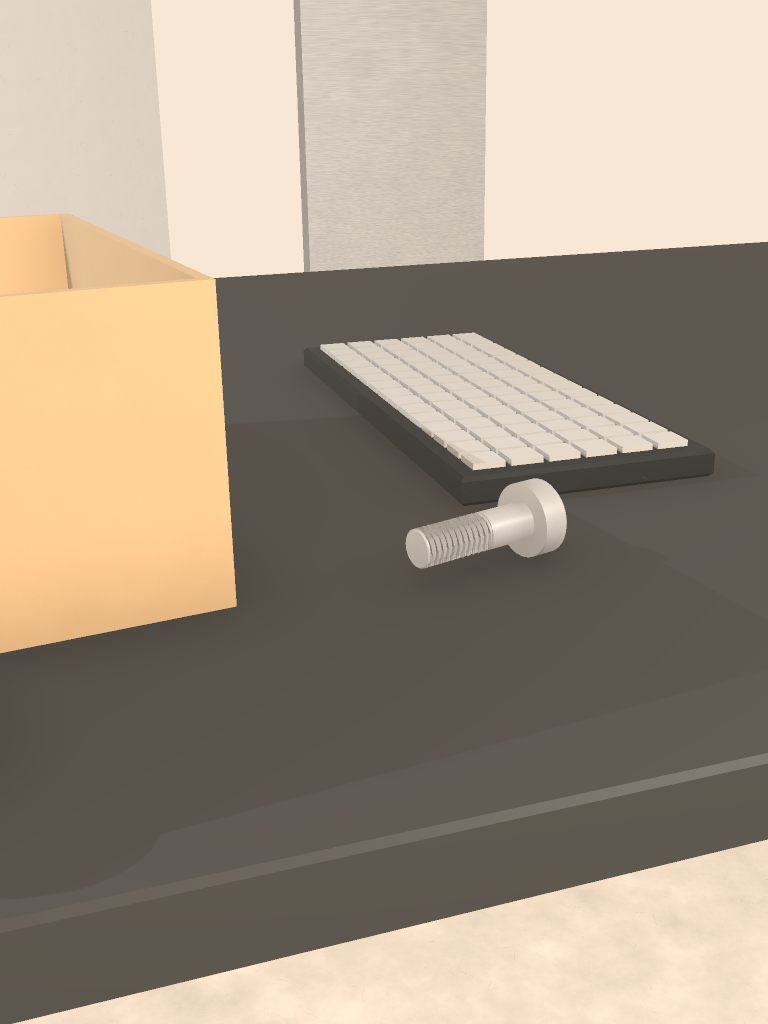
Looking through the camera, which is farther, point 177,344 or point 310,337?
point 310,337

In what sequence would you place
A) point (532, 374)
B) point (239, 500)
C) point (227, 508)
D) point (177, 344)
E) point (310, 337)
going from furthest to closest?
point (310, 337) > point (532, 374) > point (239, 500) > point (227, 508) > point (177, 344)

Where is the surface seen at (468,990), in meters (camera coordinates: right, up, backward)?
(0.086, -0.487, -1.189)

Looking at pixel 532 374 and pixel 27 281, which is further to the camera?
pixel 532 374

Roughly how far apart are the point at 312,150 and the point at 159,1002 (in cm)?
143.1

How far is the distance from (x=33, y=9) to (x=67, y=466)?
4.772m

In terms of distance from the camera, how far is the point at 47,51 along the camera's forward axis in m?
4.656

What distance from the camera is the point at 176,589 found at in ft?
1.375

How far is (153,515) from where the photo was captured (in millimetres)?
407

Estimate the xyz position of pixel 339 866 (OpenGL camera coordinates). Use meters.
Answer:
(-0.011, -0.089, -0.293)

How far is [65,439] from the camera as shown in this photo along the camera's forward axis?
385mm

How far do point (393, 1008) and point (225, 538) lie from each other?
89.3 cm

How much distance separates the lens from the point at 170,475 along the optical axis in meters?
0.405

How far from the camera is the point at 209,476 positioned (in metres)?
0.411

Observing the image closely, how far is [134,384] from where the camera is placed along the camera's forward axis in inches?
15.34

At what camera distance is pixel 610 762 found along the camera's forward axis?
12.92 inches

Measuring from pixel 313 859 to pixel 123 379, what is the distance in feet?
0.579
